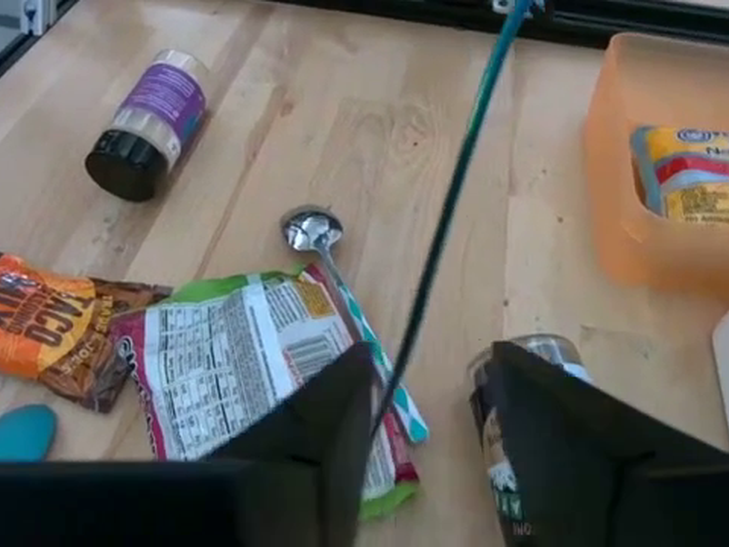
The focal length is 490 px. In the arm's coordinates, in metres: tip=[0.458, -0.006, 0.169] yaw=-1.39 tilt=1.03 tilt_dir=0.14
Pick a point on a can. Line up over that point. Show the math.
Can: pixel (552, 347)
Spot straight below the gripper: (388, 515)
Gap right in the image ≈ 0.072 m
Gap up in the image ≈ 0.062 m
Image right, in the arm's axes = (cos(yaw), sin(yaw)) = (cos(-1.39), sin(-1.39)) = (0.180, -0.984)
Image up, in the arm's axes = (-sin(yaw), cos(yaw)) = (0.984, 0.180)
Move = gap right × image right + gap up × image up = 0.072 × (0.180, -0.984) + 0.062 × (0.984, 0.180) = (0.074, -0.060) m
Target = tip + move = (0.458, -0.006) + (0.074, -0.060) = (0.532, -0.066) m
Distance to move = √(0.074² + (-0.060)²) = 0.095 m
Lined up already (within 0.02 m)? 0.095 ≥ 0.02, so no
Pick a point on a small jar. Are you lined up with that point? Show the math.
Small jar: pixel (143, 142)
Spot straight below the gripper: (388, 515)
Gap right in the image ≈ -0.158 m
Gap up in the image ≈ 0.206 m
Image right, in the arm's axes = (cos(yaw), sin(yaw)) = (cos(-1.39), sin(-1.39)) = (0.180, -0.984)
Image up, in the arm's axes = (-sin(yaw), cos(yaw)) = (0.984, 0.180)
Move = gap right × image right + gap up × image up = -0.158 × (0.180, -0.984) + 0.206 × (0.984, 0.180) = (0.174, 0.193) m
Target = tip + move = (0.458, -0.006) + (0.174, 0.193) = (0.632, 0.187) m
Distance to move = √(0.174² + 0.193²) = 0.260 m
Lined up (within 0.02 m)? 0.260 ≥ 0.02, so no
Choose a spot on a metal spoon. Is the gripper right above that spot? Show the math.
Metal spoon: pixel (312, 227)
Spot straight below the gripper: (388, 515)
Gap right in the image ≈ -0.050 m
Gap up in the image ≈ 0.171 m
Image right, in the arm's axes = (cos(yaw), sin(yaw)) = (cos(-1.39), sin(-1.39)) = (0.180, -0.984)
Image up, in the arm's axes = (-sin(yaw), cos(yaw)) = (0.984, 0.180)
Move = gap right × image right + gap up × image up = -0.050 × (0.180, -0.984) + 0.171 × (0.984, 0.180) = (0.159, 0.080) m
Target = tip + move = (0.458, -0.006) + (0.159, 0.080) = (0.617, 0.074) m
Distance to move = √(0.159² + 0.080²) = 0.178 m
Lined up (within 0.02 m)? 0.178 ≥ 0.02, so no
